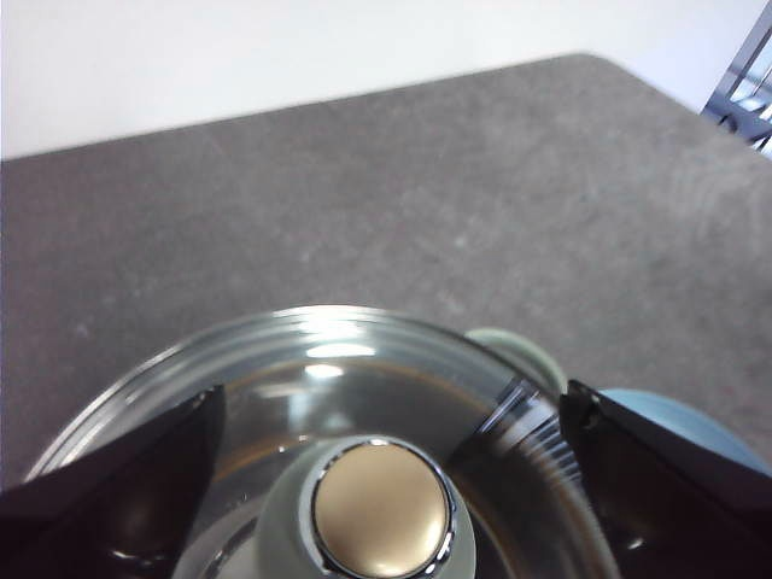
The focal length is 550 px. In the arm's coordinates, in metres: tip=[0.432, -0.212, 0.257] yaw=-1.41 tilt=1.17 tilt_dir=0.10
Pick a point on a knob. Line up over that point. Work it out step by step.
Knob: at (384, 508)
Spot straight below the gripper: (373, 486)
Error right in the picture ≈ 0.003 m
Error up in the picture ≈ -0.006 m
Picture right, in the arm's axes = (cos(yaw), sin(yaw)) = (cos(-1.41), sin(-1.41)) = (0.160, -0.987)
Picture up, in the arm's axes = (-sin(yaw), cos(yaw)) = (0.987, 0.160)
Move = error right · picture right + error up · picture up = 0.003 · (0.160, -0.987) + (-0.006) · (0.987, 0.160) = (-0.005, -0.004) m
Target = tip + move = (0.432, -0.212) + (-0.005, -0.004) = (0.427, -0.216) m
Length of the move = √((-0.005)² + (-0.004)²) = 0.006 m
Lined up already (within 0.02 m)? 0.006 < 0.02, so yes
